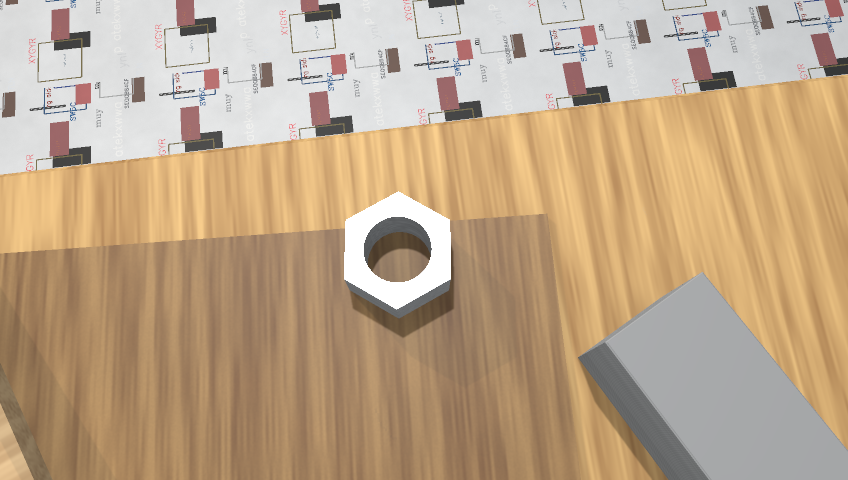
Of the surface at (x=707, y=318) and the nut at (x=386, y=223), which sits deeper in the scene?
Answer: The nut at (x=386, y=223), it's more distant.
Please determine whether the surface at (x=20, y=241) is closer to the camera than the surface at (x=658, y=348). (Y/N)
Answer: N
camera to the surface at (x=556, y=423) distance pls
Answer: It's roughly 22.3 cm from the lens.
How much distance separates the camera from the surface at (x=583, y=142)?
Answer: Roughly 25.1 cm.
